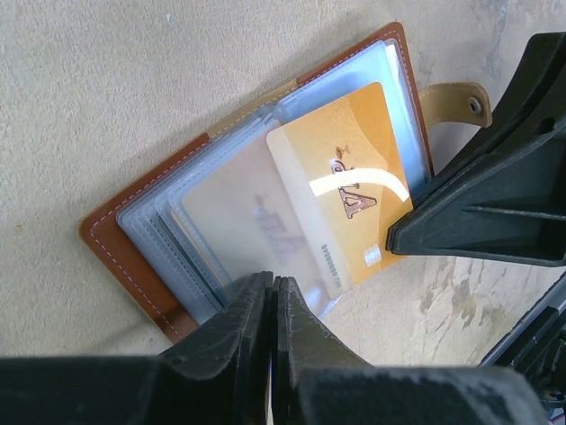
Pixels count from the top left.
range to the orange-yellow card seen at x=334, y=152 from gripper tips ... 2.3 inches
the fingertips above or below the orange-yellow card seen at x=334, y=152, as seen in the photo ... below
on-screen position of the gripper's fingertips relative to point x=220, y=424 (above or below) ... above
